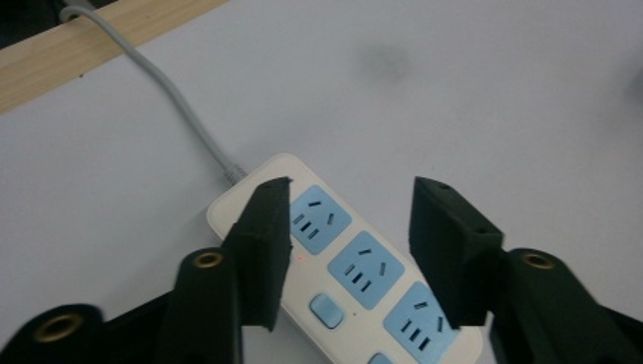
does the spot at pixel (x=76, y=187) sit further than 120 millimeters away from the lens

Yep

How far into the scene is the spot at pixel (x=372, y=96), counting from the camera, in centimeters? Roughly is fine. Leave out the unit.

29

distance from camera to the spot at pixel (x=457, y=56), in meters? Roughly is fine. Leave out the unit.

0.32

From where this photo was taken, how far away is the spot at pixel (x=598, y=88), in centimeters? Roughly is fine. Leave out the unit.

32

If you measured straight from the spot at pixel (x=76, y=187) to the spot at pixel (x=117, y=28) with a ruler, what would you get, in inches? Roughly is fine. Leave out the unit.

7

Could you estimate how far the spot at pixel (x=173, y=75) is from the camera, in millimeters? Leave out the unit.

276

